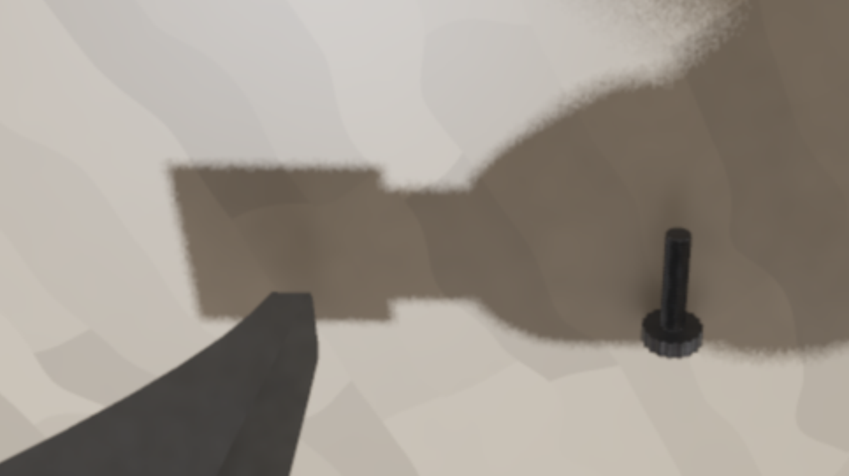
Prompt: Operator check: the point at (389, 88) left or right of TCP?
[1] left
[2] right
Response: [1]

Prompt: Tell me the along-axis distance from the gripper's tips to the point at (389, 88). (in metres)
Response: 0.009 metres

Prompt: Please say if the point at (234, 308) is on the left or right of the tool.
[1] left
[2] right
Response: [1]

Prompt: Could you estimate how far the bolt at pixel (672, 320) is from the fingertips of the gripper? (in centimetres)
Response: 1.0 centimetres

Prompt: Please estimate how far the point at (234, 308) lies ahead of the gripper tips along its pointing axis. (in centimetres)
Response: 0.8 centimetres

